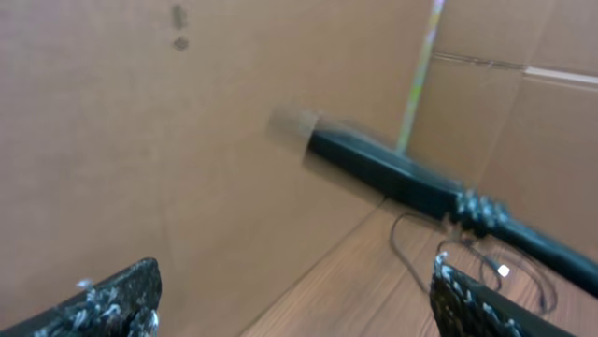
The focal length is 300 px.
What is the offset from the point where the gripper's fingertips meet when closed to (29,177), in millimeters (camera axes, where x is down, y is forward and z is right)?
(-27, 155, -224)

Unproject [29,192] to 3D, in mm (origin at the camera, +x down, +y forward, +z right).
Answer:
(20, 253, -228)

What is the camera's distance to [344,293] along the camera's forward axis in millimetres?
664

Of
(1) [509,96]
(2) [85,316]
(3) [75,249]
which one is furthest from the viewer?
(1) [509,96]

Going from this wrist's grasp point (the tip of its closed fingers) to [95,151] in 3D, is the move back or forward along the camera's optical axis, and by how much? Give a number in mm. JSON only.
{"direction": "forward", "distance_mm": 187}

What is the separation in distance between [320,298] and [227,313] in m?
0.21

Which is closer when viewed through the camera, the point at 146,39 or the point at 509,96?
the point at 146,39

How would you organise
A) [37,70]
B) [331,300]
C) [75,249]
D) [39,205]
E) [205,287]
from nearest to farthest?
[37,70] < [39,205] < [75,249] < [205,287] < [331,300]

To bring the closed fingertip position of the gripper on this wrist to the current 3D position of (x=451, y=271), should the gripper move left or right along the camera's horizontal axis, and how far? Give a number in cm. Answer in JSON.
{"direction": "right", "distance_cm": 4.4}

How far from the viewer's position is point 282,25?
1.320 feet

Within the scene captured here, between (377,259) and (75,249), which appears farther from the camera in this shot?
(377,259)

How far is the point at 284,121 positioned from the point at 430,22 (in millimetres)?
539

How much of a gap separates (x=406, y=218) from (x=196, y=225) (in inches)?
26.44

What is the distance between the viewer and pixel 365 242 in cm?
80.1

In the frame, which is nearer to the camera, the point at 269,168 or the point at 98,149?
the point at 98,149

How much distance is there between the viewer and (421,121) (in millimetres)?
860

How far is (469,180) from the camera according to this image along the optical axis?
832 millimetres

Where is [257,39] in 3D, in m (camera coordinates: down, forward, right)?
(-0.162, 0.380, -0.054)

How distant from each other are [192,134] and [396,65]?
534 mm

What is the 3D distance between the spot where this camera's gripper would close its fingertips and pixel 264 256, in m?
0.49

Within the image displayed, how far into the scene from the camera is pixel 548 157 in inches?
27.32

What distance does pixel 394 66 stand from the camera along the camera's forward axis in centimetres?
69.9

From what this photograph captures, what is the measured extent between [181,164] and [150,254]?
11.7 centimetres

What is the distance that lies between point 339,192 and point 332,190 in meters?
0.04

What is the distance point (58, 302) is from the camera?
30.2 cm

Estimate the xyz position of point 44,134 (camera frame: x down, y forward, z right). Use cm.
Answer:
(-2.9, 24.8, -21.1)

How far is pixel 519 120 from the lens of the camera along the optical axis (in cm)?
70.5
